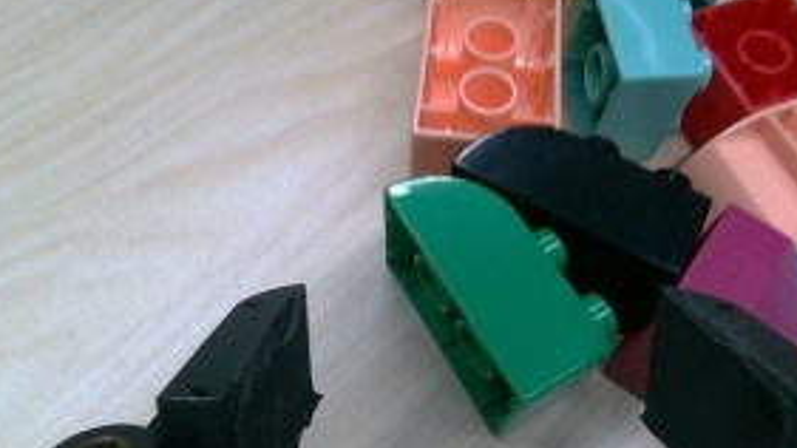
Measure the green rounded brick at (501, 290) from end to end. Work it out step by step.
Real size ≈ 4.5 cm
Edge pixels: (431, 177), (558, 382)
Size in pixels = √((558 - 431)² + (382 - 177)²) = 241 px
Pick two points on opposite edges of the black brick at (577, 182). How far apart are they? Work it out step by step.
Real size ≈ 4.3 cm
Edge pixels: (519, 128), (679, 277)
Size in pixels = √((679 - 519)² + (277 - 128)²) = 219 px
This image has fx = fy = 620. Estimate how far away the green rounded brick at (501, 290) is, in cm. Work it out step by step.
Distance = focal length × real size / size in pixels = 620 × 4.5 / 241 = 11.6 cm
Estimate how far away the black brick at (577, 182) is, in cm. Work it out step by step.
Distance = focal length × real size / size in pixels = 620 × 4.3 / 219 = 12.2 cm
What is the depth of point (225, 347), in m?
0.078
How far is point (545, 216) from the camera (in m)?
0.118
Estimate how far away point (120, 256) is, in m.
0.143
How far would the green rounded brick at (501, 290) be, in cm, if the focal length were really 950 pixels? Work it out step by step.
Distance = focal length × real size / size in pixels = 950 × 4.5 / 241 = 17.7 cm
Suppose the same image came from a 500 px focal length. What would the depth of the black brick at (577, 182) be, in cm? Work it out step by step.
Distance = focal length × real size / size in pixels = 500 × 4.3 / 219 = 9.8 cm
